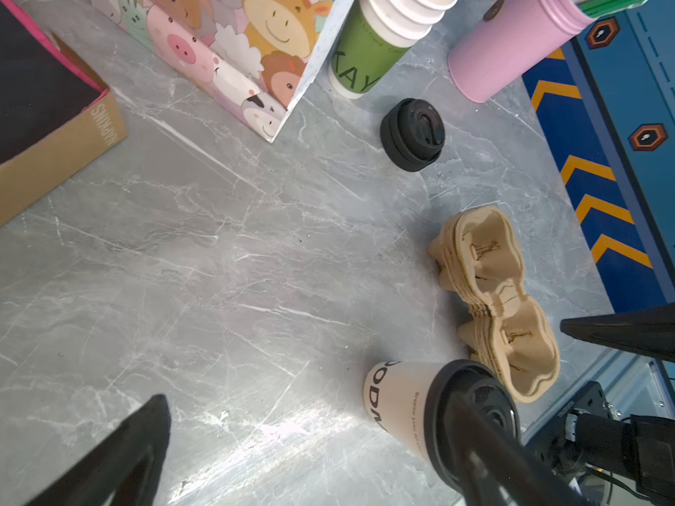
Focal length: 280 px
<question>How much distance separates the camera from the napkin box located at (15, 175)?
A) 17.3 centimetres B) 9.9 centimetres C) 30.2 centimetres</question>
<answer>A</answer>
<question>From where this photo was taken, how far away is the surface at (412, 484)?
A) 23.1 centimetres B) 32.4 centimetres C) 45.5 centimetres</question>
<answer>B</answer>
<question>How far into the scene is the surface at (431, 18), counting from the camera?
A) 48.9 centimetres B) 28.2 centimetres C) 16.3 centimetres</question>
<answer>B</answer>
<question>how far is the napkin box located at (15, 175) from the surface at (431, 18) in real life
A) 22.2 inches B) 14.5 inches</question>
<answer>B</answer>
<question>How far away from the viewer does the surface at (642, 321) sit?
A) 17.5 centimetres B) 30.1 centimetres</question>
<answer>A</answer>
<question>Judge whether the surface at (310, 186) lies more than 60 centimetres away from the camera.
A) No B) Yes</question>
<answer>A</answer>
